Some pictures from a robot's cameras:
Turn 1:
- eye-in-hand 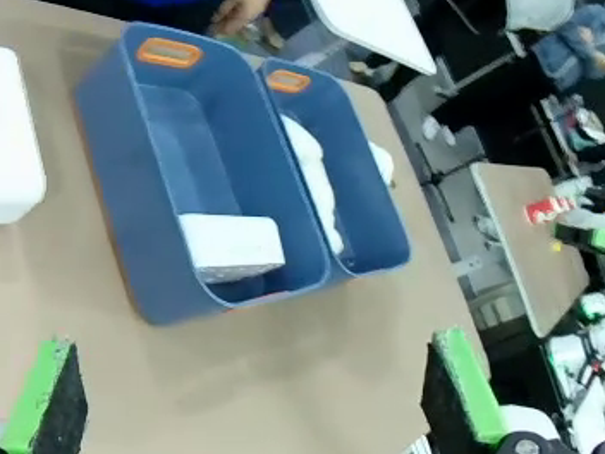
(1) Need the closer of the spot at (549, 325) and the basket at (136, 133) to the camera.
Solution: the basket at (136, 133)
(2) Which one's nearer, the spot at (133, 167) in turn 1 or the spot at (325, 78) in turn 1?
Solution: the spot at (133, 167) in turn 1
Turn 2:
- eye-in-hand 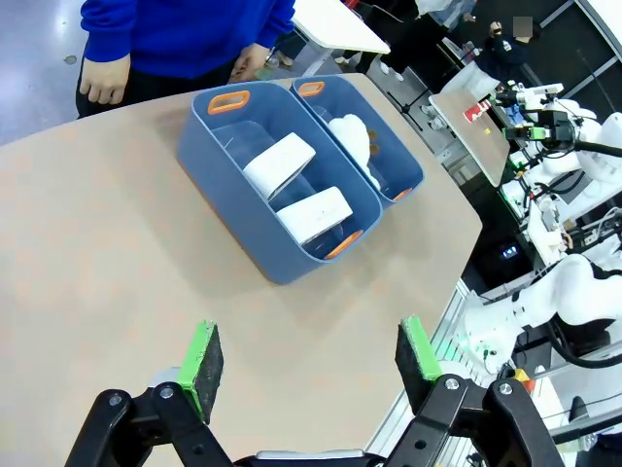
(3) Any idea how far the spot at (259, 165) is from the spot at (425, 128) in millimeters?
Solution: 3223 millimeters
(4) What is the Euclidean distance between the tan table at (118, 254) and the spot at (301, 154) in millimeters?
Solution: 281 millimeters
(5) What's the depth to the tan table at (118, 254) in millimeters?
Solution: 359 millimeters
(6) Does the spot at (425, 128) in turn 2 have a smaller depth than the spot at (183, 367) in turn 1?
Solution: no
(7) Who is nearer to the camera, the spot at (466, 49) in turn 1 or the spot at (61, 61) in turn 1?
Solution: the spot at (61, 61) in turn 1
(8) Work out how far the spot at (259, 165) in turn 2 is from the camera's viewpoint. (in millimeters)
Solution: 434 millimeters
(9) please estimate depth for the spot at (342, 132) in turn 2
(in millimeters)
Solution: 591 millimeters
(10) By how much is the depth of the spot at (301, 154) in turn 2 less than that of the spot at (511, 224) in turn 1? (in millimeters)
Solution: 1491 millimeters
